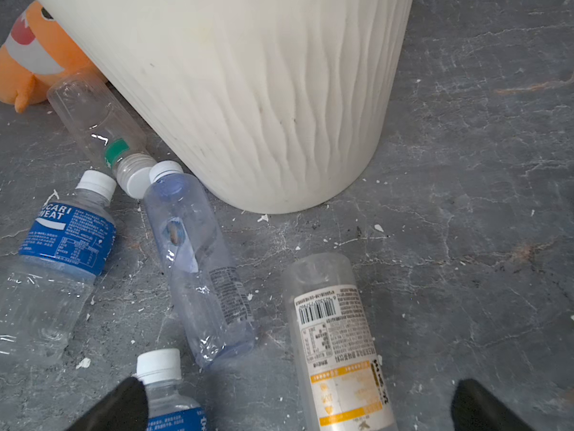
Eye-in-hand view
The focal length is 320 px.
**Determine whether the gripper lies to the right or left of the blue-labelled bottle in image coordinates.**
Right

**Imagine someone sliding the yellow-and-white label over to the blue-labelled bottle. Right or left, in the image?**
Left

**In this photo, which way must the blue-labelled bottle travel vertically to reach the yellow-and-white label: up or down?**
Up

